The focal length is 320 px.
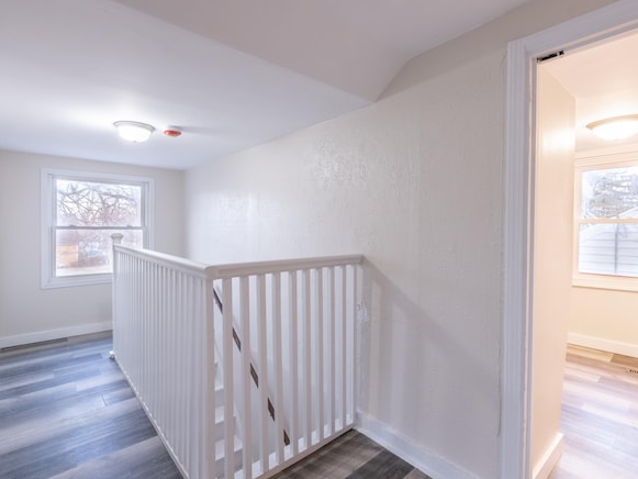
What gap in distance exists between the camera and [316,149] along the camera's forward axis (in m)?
2.38

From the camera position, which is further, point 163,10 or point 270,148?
point 270,148

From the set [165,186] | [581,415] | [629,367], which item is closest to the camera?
[581,415]

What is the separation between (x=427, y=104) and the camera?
1676 mm

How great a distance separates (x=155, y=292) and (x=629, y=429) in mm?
3104

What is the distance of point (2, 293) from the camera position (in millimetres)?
3312

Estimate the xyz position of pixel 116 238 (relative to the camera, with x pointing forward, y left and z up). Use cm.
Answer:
(275, 174, 1)

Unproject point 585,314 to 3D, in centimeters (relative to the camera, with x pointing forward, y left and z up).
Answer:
(363, -296, -83)

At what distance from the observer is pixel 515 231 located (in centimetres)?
136

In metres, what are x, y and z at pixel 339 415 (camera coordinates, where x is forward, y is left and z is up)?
(2.05, -0.13, -1.11)

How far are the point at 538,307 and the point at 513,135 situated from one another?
77 centimetres

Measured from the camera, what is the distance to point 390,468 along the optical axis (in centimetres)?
171

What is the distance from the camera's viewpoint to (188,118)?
91.3 inches

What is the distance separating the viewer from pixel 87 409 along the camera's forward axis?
7.31 feet

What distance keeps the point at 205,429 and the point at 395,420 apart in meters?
1.07

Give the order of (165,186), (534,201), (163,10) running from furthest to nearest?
(165,186)
(534,201)
(163,10)

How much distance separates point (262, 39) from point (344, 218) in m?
1.15

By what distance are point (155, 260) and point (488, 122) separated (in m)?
1.85

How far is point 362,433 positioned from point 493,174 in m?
1.67

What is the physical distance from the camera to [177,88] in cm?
179

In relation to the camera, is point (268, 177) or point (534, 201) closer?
point (534, 201)

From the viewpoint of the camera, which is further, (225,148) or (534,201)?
(225,148)

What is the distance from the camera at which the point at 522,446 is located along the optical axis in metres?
1.39
